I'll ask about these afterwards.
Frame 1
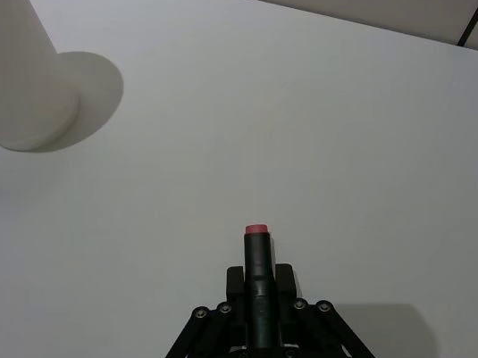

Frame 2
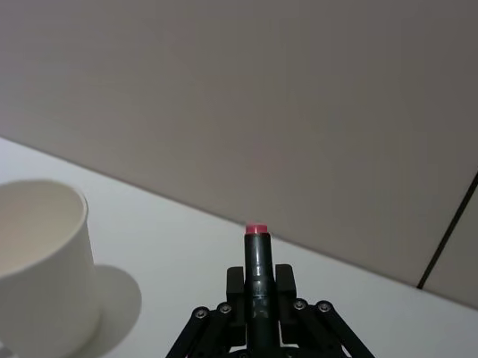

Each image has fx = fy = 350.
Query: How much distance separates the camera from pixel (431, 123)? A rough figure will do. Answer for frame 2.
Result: 9 in
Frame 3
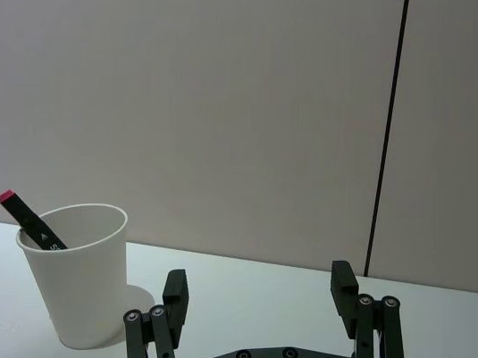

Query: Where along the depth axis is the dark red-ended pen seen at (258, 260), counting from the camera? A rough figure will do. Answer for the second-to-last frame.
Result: 6 in
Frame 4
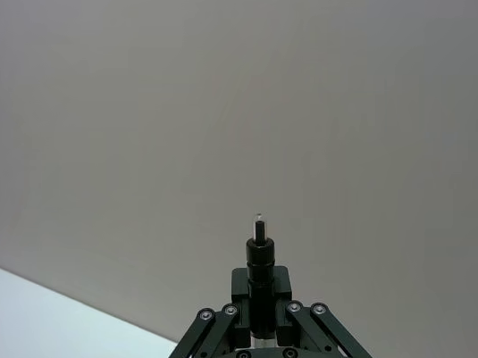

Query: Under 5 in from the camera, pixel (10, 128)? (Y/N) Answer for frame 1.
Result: N
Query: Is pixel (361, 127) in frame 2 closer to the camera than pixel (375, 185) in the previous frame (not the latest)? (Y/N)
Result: Y
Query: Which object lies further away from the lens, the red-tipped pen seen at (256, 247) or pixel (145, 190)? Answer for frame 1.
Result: Pixel (145, 190)
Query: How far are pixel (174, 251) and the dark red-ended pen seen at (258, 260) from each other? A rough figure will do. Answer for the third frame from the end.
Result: 8 in
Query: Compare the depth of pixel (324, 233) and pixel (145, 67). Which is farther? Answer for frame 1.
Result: Pixel (145, 67)
